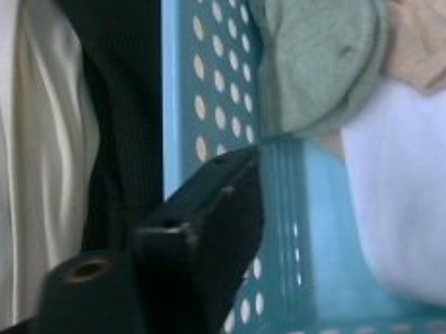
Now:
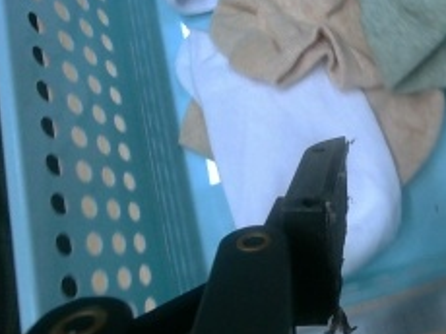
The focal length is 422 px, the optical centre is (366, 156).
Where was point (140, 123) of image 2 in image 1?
[264, 103]
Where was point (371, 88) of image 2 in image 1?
out of view
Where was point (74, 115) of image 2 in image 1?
[218, 92]
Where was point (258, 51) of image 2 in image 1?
[407, 48]
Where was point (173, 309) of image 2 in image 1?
on the gripper
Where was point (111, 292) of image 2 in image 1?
hidden
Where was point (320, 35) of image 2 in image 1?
out of view
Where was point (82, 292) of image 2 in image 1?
hidden
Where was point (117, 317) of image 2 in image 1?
on the gripper
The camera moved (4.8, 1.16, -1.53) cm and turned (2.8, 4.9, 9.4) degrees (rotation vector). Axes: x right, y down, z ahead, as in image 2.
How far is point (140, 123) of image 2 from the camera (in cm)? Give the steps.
In image 1: (264, 103)
Lens distortion: small
With the camera's turn undone = (264, 103) rotated by (-2.8, -4.9, -9.4) degrees = (220, 143)
Disparity in x = 220 - 140 = 80 px
Pixels from centre = 220 - 366 = -146 px
Depth = (focal length * move right - pixels from centre * move ahead) / disparity = (422 * 4.8 - (-146) * (-1.53)) / 80 = (2025.6 - 223.38) / 80 = 1802.22 / 80 = 22.5 cm
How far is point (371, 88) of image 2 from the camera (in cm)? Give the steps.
In image 1: out of view, so can't triangulate
Depth ≈ 21.8 cm
